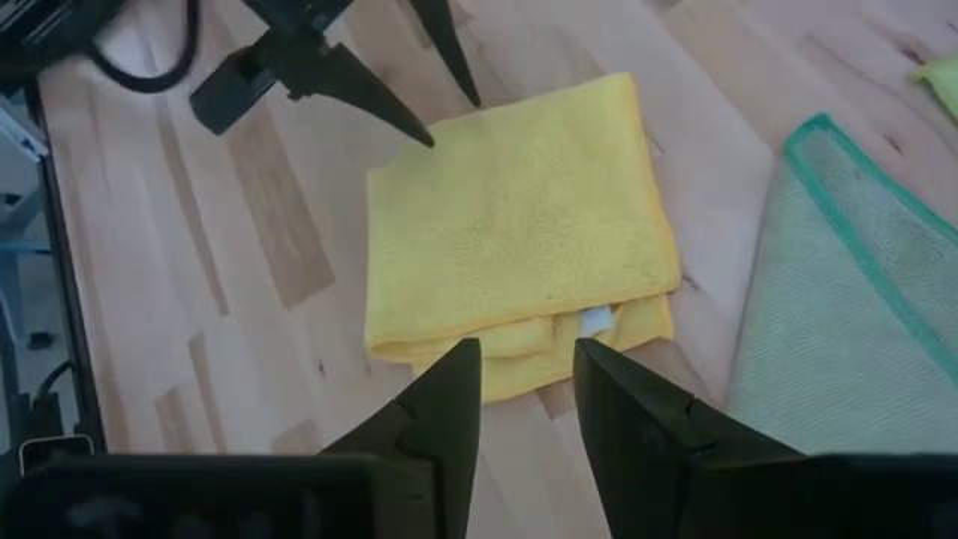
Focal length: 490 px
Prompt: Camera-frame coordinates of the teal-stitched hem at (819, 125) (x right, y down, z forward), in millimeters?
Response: [175, -77, 250]

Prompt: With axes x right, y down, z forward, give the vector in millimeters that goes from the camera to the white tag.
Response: [62, 23, 261]

